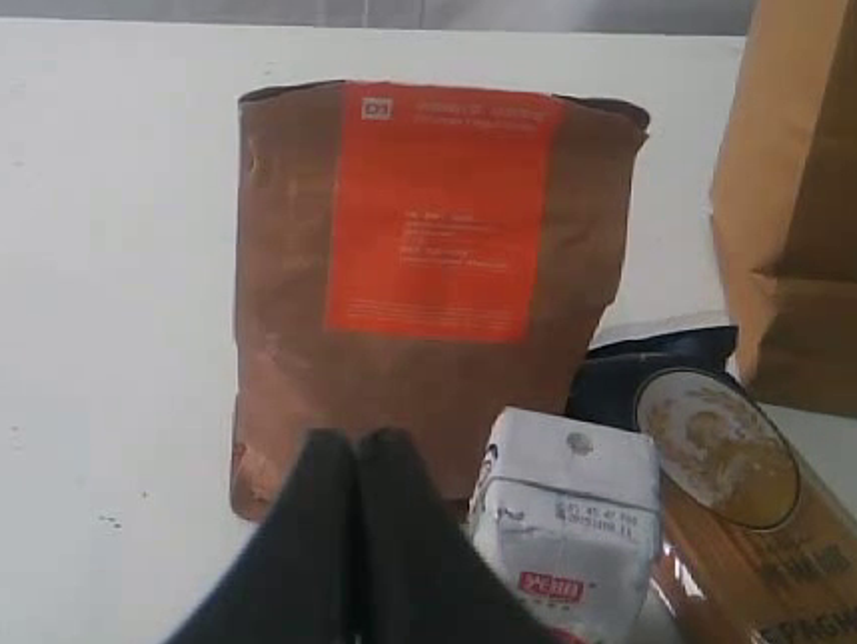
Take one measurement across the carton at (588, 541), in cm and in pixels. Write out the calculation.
Actual size ≈ 4.9 cm
Endpoints: (470, 508), (655, 561)
Size in the image = √((655 - 470)² + (561 - 508)²) = 192 px
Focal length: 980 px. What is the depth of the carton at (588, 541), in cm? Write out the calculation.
Distance from the camera = focal length × actual size / size in the image = 980 × 4.9 / 192 = 25.0 cm
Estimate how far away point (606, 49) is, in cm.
73.5
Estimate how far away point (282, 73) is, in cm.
67.8
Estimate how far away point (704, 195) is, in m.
0.571
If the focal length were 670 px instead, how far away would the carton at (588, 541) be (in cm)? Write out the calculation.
Distance from the camera = focal length × actual size / size in the image = 670 × 4.9 / 192 = 17.1 cm
